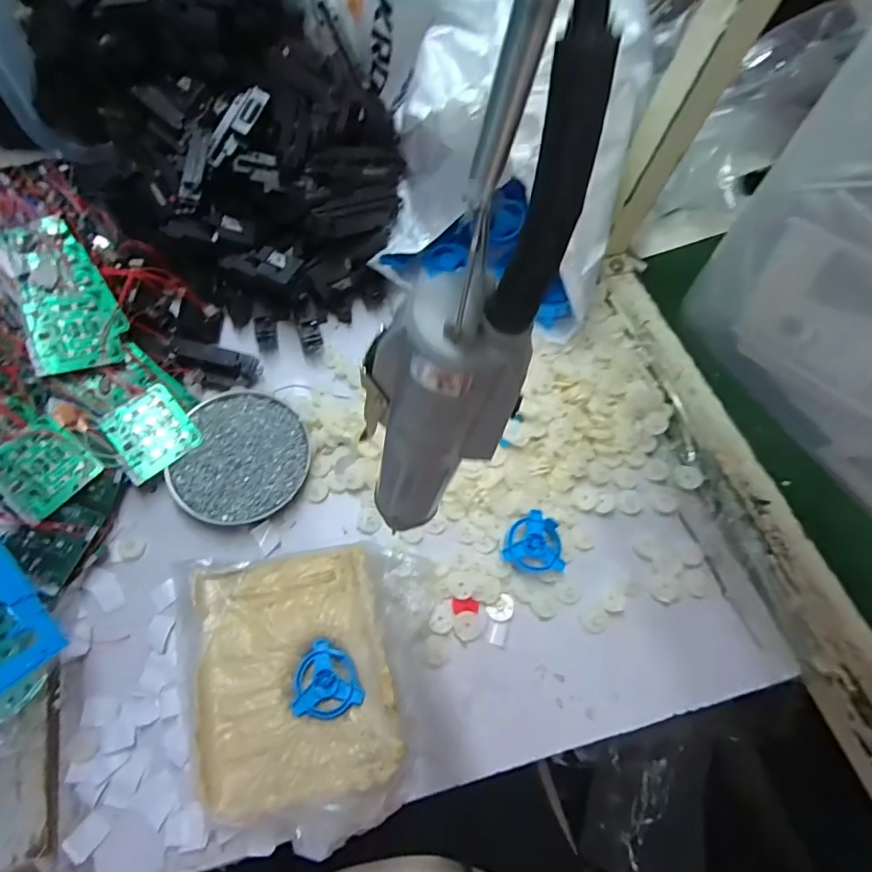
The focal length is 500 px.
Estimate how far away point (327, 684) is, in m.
0.396
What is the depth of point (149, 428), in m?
0.470
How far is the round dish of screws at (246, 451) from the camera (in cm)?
48.4
